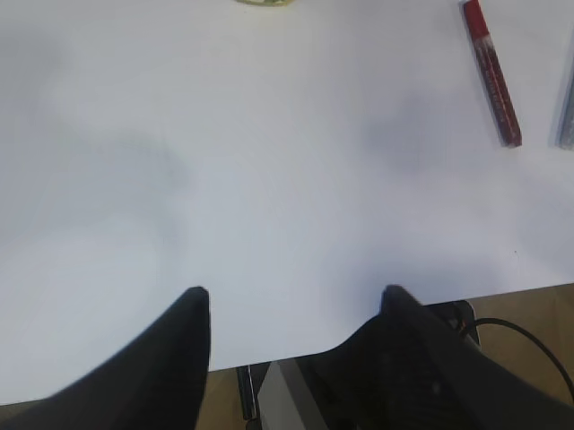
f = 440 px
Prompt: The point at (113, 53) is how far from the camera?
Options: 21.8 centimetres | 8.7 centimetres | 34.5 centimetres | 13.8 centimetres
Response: 34.5 centimetres

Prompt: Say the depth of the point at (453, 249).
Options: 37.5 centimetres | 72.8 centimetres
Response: 37.5 centimetres

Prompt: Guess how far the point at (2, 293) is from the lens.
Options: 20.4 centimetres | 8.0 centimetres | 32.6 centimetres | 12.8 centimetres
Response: 32.6 centimetres

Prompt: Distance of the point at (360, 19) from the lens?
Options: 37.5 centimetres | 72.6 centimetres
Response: 37.5 centimetres

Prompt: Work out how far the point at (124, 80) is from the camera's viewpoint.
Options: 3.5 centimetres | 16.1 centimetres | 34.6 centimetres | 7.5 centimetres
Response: 34.6 centimetres

